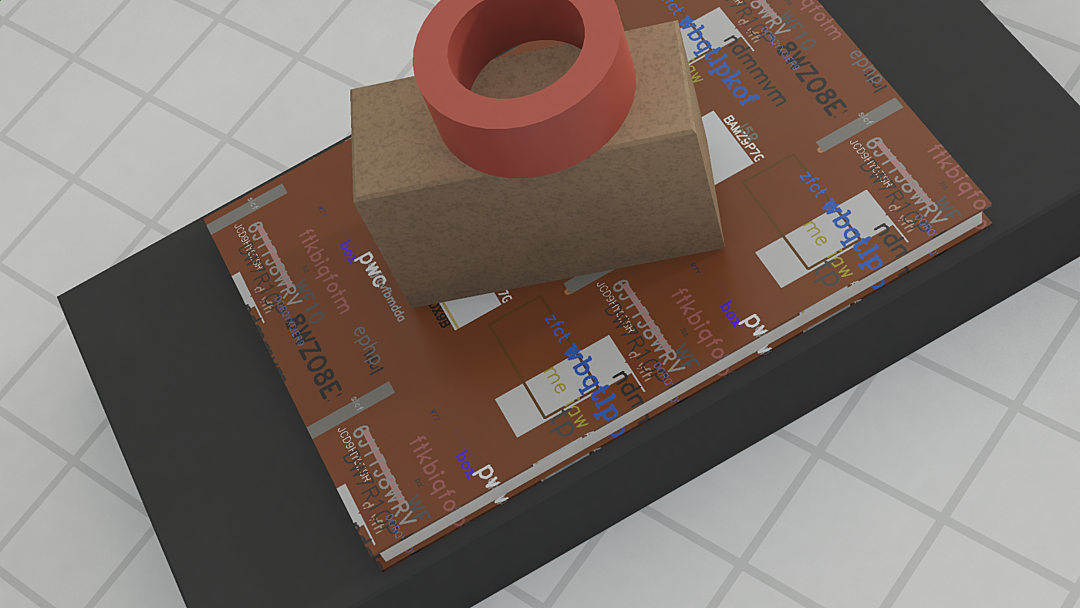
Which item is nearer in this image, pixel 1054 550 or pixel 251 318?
pixel 1054 550

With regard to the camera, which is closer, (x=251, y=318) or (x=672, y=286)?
(x=672, y=286)

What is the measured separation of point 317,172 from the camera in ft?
1.603

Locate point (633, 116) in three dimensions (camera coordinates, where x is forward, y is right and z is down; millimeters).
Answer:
(411, 22, -43)

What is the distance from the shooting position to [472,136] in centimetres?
40.0

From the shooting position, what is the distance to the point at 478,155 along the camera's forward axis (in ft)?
1.332

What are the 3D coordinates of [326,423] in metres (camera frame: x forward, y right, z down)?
(0.446, -0.053, 0.030)

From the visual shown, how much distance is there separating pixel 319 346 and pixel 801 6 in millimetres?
157

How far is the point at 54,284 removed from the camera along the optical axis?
0.544 m

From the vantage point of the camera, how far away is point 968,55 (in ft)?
1.550

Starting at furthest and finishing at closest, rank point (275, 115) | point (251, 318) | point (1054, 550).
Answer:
point (275, 115) > point (251, 318) > point (1054, 550)

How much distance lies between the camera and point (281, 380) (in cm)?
46.8

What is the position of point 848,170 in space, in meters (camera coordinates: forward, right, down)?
(0.451, 0.078, -0.034)

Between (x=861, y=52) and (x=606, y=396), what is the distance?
0.117m

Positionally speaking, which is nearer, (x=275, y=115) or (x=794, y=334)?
(x=794, y=334)

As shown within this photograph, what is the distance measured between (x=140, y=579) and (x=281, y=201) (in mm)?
109

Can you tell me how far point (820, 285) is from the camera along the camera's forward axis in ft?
1.427

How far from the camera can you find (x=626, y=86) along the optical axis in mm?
407

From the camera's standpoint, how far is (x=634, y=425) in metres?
0.436

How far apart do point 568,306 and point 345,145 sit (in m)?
0.087

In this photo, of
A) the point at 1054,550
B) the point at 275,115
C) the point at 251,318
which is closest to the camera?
the point at 1054,550

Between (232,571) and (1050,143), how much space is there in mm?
231

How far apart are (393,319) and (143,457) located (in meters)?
0.075
